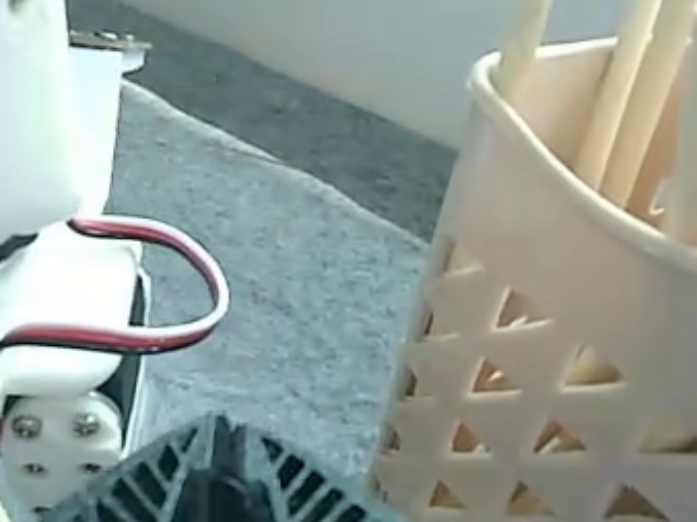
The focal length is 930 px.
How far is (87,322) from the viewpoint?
15.2 centimetres

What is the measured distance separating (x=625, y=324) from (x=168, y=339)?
73 millimetres

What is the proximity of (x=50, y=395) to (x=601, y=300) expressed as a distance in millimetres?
90

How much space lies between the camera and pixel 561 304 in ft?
0.486

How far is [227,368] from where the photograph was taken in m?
0.320

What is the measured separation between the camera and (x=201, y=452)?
120 mm

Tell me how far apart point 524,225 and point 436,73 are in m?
0.360

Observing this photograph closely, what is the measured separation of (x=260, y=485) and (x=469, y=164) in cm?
7.0

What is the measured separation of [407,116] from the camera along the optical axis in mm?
516

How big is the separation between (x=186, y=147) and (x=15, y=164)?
31.3cm

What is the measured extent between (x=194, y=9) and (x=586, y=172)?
0.416 m

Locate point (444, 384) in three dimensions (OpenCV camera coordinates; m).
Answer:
(0.018, 0.023, 0.177)

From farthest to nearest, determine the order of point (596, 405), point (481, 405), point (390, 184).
point (390, 184), point (481, 405), point (596, 405)

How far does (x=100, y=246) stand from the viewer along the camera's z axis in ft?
0.561

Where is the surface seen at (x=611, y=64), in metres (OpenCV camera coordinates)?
(0.050, -0.037, 0.181)

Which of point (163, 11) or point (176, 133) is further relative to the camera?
point (163, 11)

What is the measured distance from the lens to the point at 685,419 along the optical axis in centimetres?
13.6

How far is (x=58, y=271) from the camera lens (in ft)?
0.529

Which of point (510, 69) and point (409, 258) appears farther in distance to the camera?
point (409, 258)

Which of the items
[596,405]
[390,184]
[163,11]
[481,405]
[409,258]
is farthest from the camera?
[163,11]

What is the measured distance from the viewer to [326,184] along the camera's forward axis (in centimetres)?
44.2

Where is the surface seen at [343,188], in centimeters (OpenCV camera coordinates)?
(-0.3, -3.4, 44.3)
